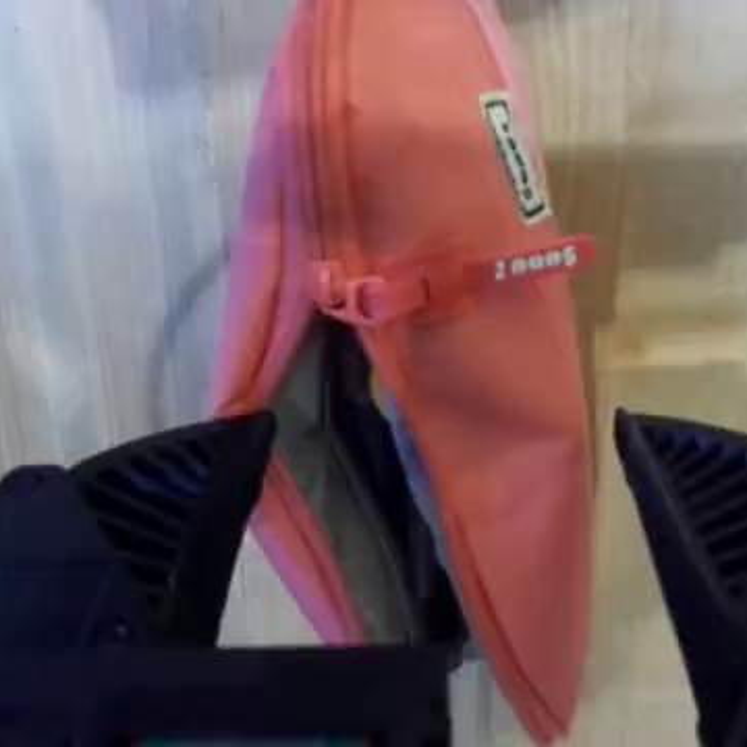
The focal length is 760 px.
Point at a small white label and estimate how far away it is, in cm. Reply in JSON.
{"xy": [496, 111], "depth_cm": 21.2}
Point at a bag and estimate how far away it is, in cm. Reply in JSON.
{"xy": [403, 260], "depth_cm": 18.0}
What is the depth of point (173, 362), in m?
0.28
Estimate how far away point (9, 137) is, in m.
0.26
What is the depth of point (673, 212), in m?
0.25
